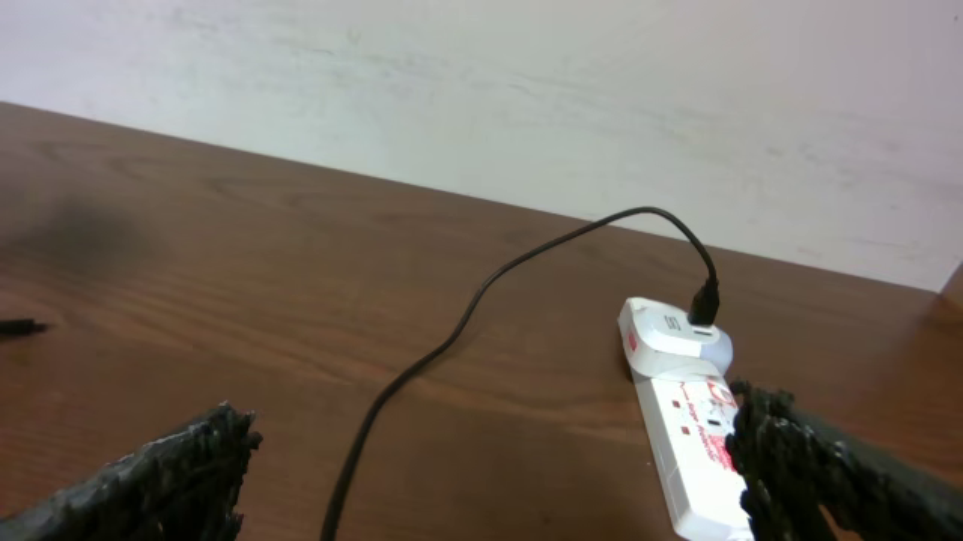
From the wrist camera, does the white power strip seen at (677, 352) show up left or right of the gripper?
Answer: right
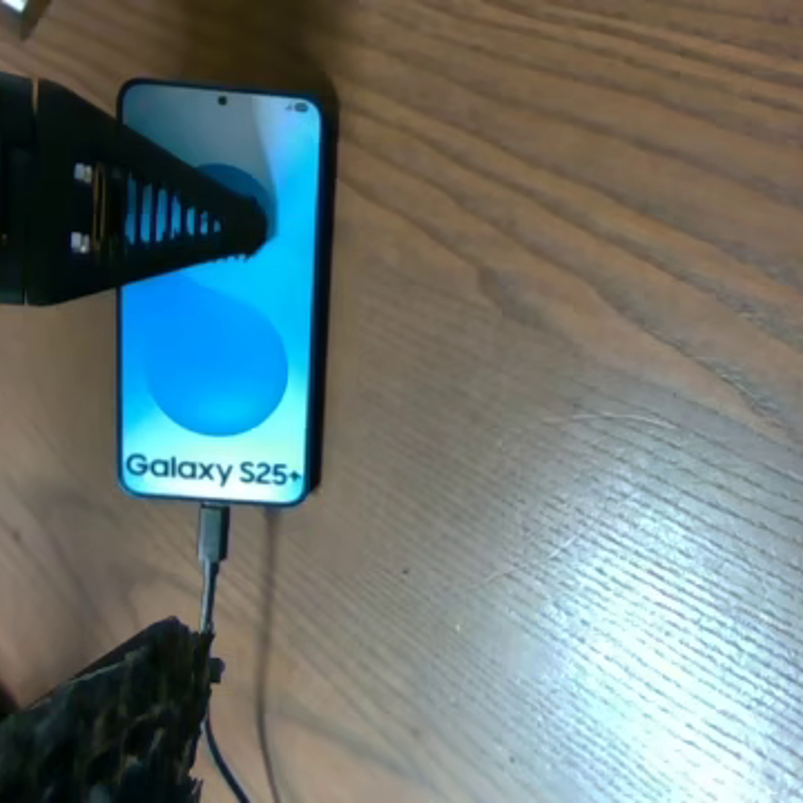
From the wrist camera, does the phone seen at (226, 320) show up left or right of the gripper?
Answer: left
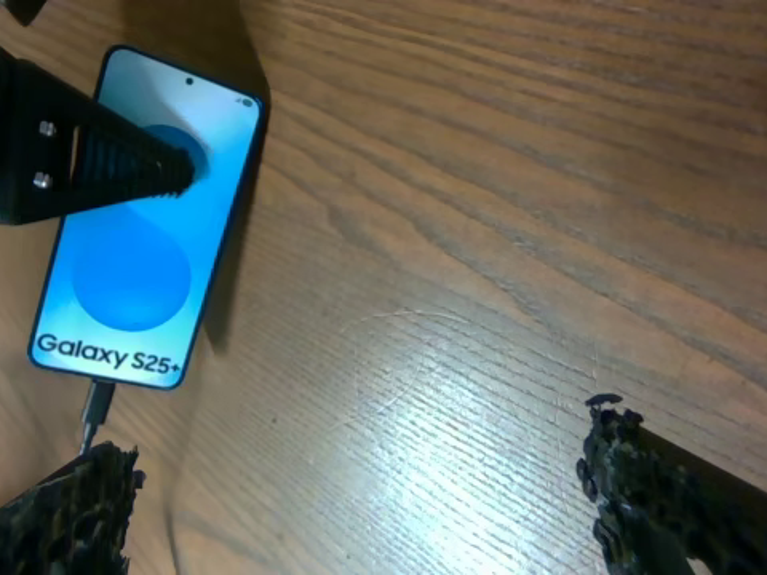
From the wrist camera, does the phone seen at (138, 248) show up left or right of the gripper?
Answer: left
